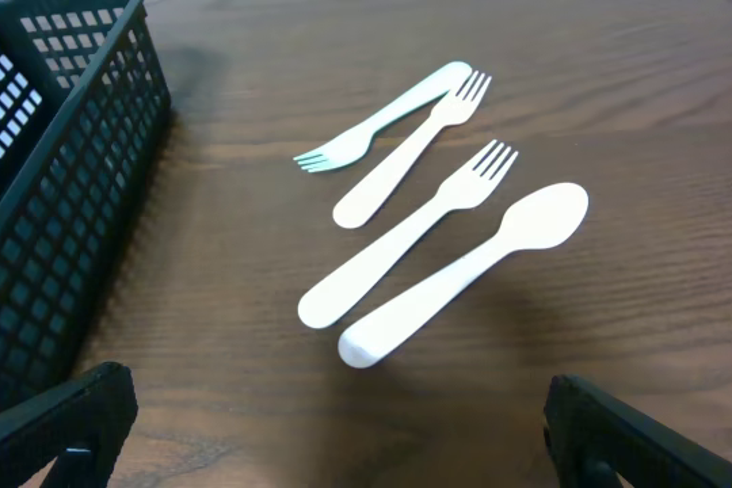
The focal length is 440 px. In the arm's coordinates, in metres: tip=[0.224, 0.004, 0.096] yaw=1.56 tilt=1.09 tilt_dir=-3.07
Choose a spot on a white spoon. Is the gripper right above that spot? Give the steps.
White spoon: pixel (544, 217)
Spot straight below the gripper: (376, 485)
Gap right in the image: about 0.101 m
Gap up in the image: about 0.132 m
Image right, in the arm's axes = (cos(yaw), sin(yaw)) = (cos(1.56), sin(1.56)) = (0.011, 1.000)
Image up, in the arm's axes = (-sin(yaw), cos(yaw)) = (-1.000, 0.011)
Move = gap right * image right + gap up * image up = 0.101 * (0.011, 1.000) + 0.132 * (-1.000, 0.011) = (-0.131, 0.102) m
Goal = tip + move = (0.224, 0.004) + (-0.131, 0.102) = (0.093, 0.106) m
Length of the move = sqrt((-0.131)^2 + 0.102^2) = 0.166 m
Lined up (within 0.02 m)? 0.166 >= 0.02, so no
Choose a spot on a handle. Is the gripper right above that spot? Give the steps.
Handle: pixel (327, 302)
Spot straight below the gripper: (376, 485)
Gap right in the image: about -0.021 m
Gap up in the image: about 0.085 m
Image right, in the arm's axes = (cos(yaw), sin(yaw)) = (cos(1.56), sin(1.56)) = (0.011, 1.000)
Image up, in the arm's axes = (-sin(yaw), cos(yaw)) = (-1.000, 0.011)
Move = gap right * image right + gap up * image up = -0.021 * (0.011, 1.000) + 0.085 * (-1.000, 0.011) = (-0.085, -0.020) m
Goal = tip + move = (0.224, 0.004) + (-0.085, -0.020) = (0.139, -0.016) m
Length of the move = sqrt((-0.085)^2 + (-0.020)^2) = 0.087 m
Lined up (within 0.02 m)? 0.087 >= 0.02, so no
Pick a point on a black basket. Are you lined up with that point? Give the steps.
Black basket: pixel (37, 90)
Spot straight below the gripper: (376, 485)
Gap right in the image: about -0.250 m
Gap up in the image: about 0.269 m
Image right, in the arm's axes = (cos(yaw), sin(yaw)) = (cos(1.56), sin(1.56)) = (0.011, 1.000)
Image up, in the arm's axes = (-sin(yaw), cos(yaw)) = (-1.000, 0.011)
Move = gap right * image right + gap up * image up = -0.250 * (0.011, 1.000) + 0.269 * (-1.000, 0.011) = (-0.272, -0.247) m
Goal = tip + move = (0.224, 0.004) + (-0.272, -0.247) = (-0.048, -0.243) m
Length of the move = sqrt((-0.272)^2 + (-0.247)^2) = 0.367 m
Lined up (within 0.02 m)? 0.367 >= 0.02, so no
